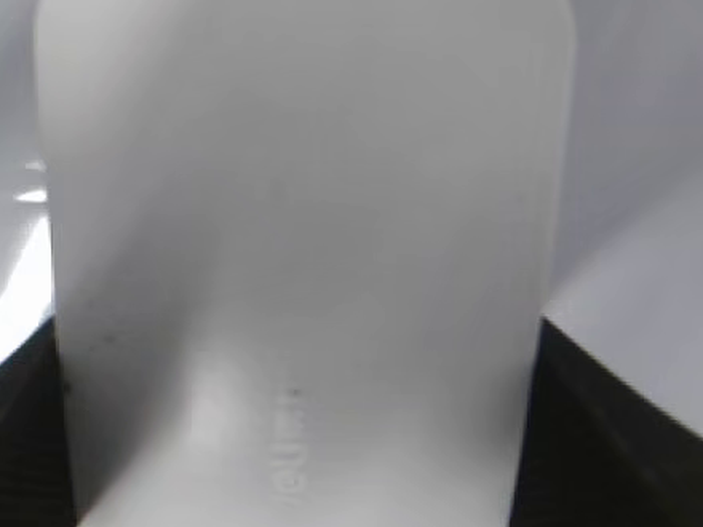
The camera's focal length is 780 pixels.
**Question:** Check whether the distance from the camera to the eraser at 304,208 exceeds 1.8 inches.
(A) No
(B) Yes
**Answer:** (B) Yes

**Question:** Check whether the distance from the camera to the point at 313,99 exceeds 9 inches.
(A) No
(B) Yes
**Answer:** (A) No

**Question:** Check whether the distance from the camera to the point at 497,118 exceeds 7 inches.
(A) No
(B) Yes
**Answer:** (A) No

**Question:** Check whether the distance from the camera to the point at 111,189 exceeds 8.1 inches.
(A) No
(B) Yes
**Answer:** (A) No

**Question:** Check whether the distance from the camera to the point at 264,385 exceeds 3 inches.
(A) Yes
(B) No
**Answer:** (A) Yes

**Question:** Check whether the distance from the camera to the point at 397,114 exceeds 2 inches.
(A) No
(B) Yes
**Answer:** (B) Yes

